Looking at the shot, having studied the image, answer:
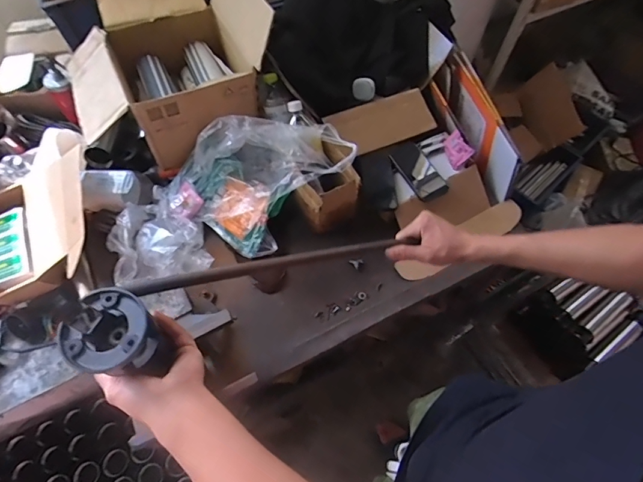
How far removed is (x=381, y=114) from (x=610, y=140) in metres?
1.929

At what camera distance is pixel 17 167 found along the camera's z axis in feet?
3.148

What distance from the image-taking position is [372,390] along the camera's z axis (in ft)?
4.753

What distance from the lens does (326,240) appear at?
39.50 inches

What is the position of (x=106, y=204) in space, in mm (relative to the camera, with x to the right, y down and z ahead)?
(-533, -91, 982)

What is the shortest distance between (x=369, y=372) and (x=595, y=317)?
76.2 centimetres

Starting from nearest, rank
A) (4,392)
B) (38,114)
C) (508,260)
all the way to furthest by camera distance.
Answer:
(508,260)
(4,392)
(38,114)

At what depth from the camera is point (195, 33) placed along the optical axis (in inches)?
39.92

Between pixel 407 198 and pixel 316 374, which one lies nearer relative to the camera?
pixel 407 198

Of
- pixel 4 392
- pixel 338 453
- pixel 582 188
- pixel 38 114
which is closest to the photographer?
pixel 4 392

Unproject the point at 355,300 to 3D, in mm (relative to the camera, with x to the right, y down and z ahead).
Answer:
(79, 137, 919)

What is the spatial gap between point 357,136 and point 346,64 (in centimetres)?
18.5

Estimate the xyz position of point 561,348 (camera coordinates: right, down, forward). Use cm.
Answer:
(82.0, 36.6, 135.7)

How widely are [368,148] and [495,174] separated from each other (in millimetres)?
343

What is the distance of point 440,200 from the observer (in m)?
0.992

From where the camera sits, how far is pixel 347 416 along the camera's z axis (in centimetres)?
144.6

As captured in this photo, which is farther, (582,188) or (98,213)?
(582,188)

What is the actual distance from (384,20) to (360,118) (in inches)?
11.89

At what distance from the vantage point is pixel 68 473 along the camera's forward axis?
1117 mm

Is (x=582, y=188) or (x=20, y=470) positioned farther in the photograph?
(x=582, y=188)

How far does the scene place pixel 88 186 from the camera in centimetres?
96.4

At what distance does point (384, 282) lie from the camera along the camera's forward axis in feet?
3.065

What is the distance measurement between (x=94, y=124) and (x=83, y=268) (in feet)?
1.110
